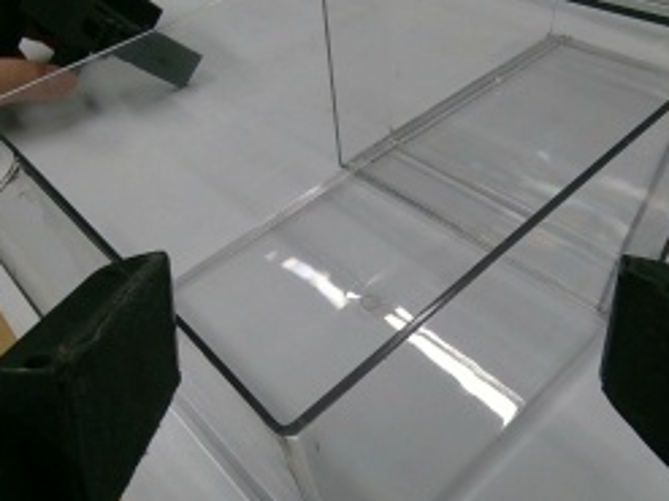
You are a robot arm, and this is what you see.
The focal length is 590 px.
[request] depth of the point at column 404, row 245
Use a full sentence.
[reply] Measured from the camera, the point at column 404, row 245 is 25 cm away.
[request] How far is the box located at column 337, row 350 from me, looking through this camera? Use a full sentence.
[reply] Along the camera's viewing axis, the box located at column 337, row 350 is 22 cm out.
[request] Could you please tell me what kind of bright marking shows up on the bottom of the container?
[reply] White streaks of reflected light
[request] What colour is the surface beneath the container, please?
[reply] The surface is a pale grey.
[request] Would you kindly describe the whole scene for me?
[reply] A clear, open-topped plastic container with a divider inside sits on a pale surface. Two dark gripper fingers reach in from the left and right edges of the photo. In the upper left corner, part of a hand can be seen next to a dark object.
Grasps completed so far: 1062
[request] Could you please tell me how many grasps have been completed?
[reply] 1062 grasps
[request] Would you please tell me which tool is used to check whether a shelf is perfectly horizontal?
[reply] A spirit level
[request] Which is farther out, the point at column 188, row 44 or the point at column 69, row 347? Use a full sentence.
[reply] Seen from the camera, of the point at column 188, row 44 and the point at column 69, row 347 the further one is the point at column 188, row 44.
